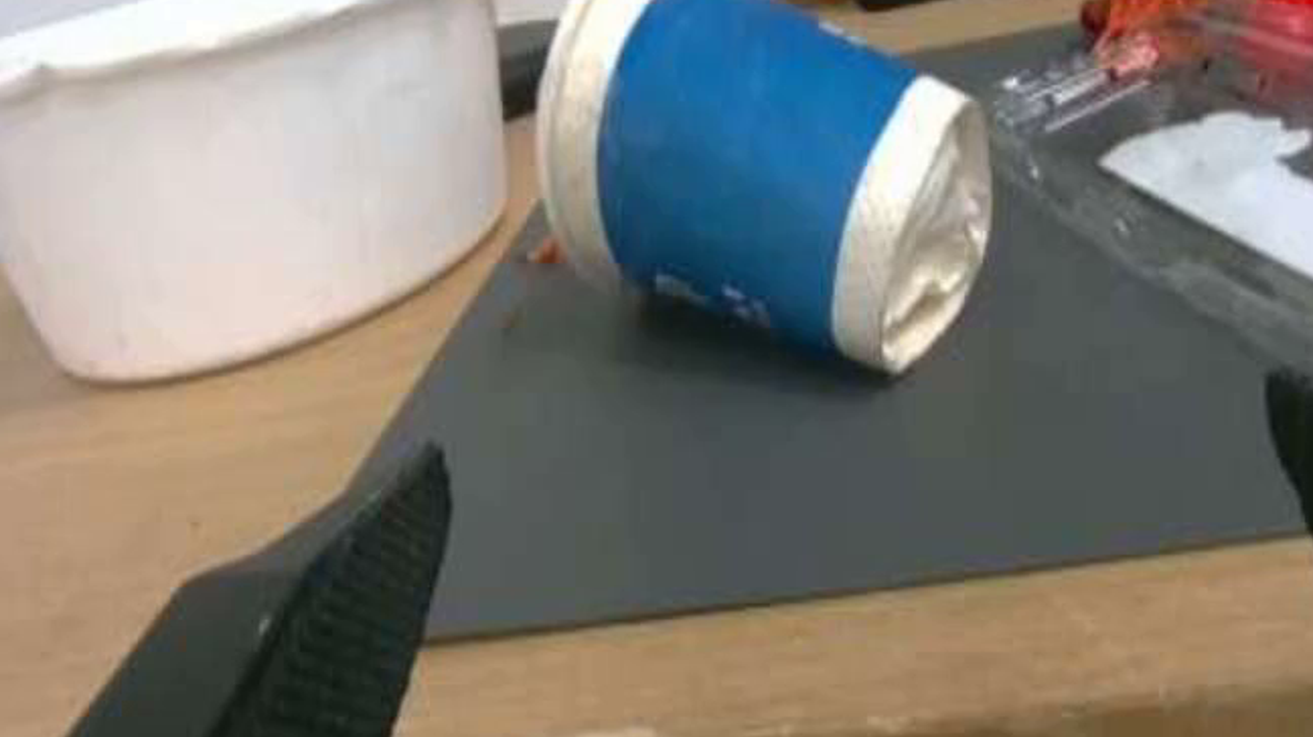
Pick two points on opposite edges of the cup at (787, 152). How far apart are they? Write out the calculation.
Actual span: about 13.4 cm
Opposite edges: (542, 73), (991, 218)
Apparent span = sqrt((991 - 542)^2 + (218 - 73)^2) = 472 px
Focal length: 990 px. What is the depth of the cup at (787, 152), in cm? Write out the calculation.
Distance from the camera = focal length * actual span / apparent span = 990 * 13.4 / 472 = 28.1 cm
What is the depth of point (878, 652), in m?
0.185
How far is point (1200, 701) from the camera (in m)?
0.164
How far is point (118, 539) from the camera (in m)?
0.275
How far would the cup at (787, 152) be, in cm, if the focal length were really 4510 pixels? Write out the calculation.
Distance from the camera = focal length * actual span / apparent span = 4510 * 13.4 / 472 = 128.0 cm
